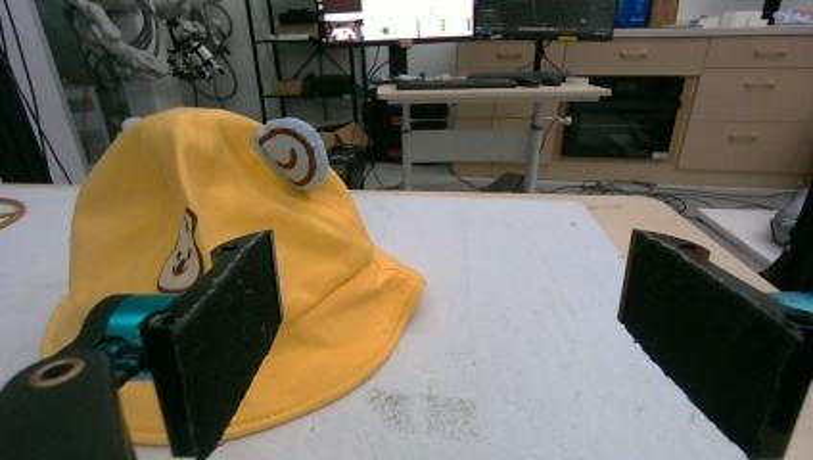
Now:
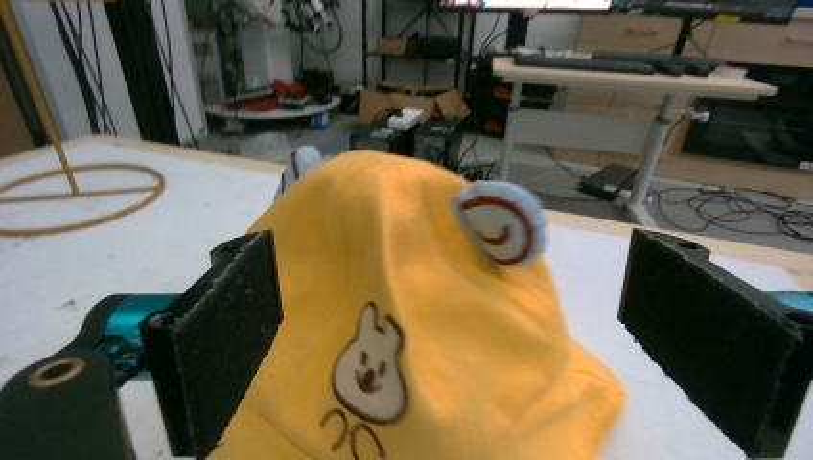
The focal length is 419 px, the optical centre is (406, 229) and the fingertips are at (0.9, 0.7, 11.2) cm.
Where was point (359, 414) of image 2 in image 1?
[173, 291]
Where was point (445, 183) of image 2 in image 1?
[243, 124]
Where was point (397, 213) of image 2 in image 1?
[192, 140]
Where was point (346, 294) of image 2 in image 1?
[170, 220]
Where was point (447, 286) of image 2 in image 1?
[252, 202]
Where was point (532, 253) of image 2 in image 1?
[317, 171]
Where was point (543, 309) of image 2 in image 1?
[342, 218]
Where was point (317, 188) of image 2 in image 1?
[133, 135]
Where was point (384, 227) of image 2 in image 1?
[177, 148]
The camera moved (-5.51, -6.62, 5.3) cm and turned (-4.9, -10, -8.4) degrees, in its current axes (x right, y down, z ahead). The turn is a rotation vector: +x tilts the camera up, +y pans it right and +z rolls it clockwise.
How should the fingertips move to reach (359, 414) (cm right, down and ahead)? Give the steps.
In image 1: (173, 291)
Lens distortion: small
Corrected for the turn = (173, 291) rotated by (4.9, 10, 8.4) degrees = (259, 225)
Disparity in y = 225 - 414 = -189 px
Pixels from centre = 225 - 229 = -4 px
Depth = (focal length * move down - pixels from centre * move ahead) / disparity = (419 * (-6.62) - (-4) * 5.3) / (-189) = (-2773.78 - (-21.2)) / (-189) = -2752.58 / (-189) = 14.6 cm
Right of the camera = (x - centre x) * depth / focal length = (359 - 406) * 14.6 / 419 = -1.6 cm
Down from the camera = (y - centre y) * depth / focal length = (414 - 229) * 14.6 / 419 = 6.4 cm
From the fingertips = (right, down, depth) - fingertips = (-1.6, 6.4, 14.6) - (0.9, 0.7, 11.2) = (-2.5, 5.7, 3.4) cm
Between the fingers? no
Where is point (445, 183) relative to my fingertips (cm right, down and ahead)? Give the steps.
In image 1: (243, 124)
Lens distortion: small
Corrected for the turn = (243, 124) rotated by (4.9, 10, 8.4) degrees = (338, 74)
Disparity in y = 74 - 183 = -109 px
Pixels from centre = 74 - 229 = -155 px
Depth = (focal length * move down - pixels from centre * move ahead) / disparity = (419 * (-6.62) - (-155) * 5.3) / (-109) = (-2773.78 - (-821.5)) / (-109) = -1952.28 / (-109) = 17.9 cm
Right of the camera = (x - centre x) * depth / focal length = (445 - 406) * 17.9 / 419 = 1.7 cm
Down from the camera = (y - centre y) * depth / focal length = (183 - 229) * 17.9 / 419 = -2.0 cm
From the fingertips = (right, down, depth) - fingertips = (1.7, -2.0, 17.9) - (0.9, 0.7, 11.2) = (0.8, -2.7, 6.7) cm
Between the fingers? no
